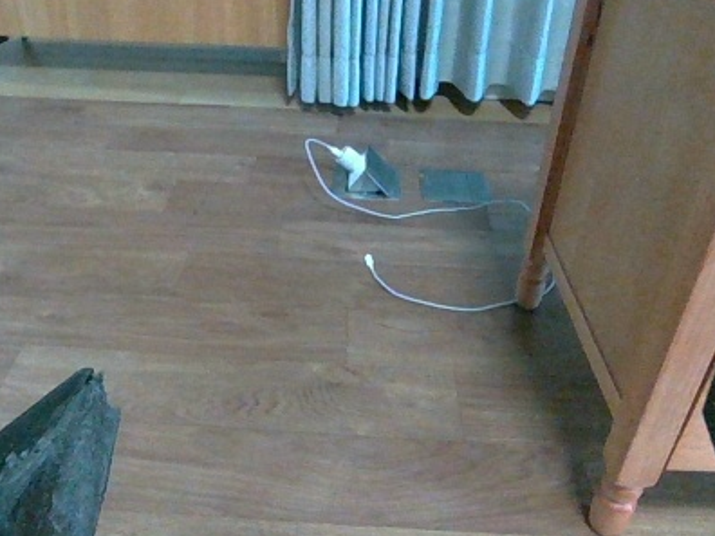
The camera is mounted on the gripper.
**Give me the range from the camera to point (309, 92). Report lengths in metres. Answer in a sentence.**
Along the camera's viewing axis, point (309, 92) is 1.58 m out.

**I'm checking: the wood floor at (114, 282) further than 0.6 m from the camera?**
Yes

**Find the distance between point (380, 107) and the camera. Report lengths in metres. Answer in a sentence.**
Measured from the camera, point (380, 107) is 1.65 m away.

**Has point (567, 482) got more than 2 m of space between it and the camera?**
No

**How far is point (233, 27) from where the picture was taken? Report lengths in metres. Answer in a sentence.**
Point (233, 27) sits 1.62 m from the camera.

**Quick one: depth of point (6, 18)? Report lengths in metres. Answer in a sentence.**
In this image, the depth of point (6, 18) is roughly 1.61 m.

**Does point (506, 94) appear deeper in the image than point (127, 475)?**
Yes

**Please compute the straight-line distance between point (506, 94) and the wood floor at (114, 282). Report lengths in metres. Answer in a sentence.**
Point (506, 94) and the wood floor at (114, 282) sit about 1.08 m from each other.

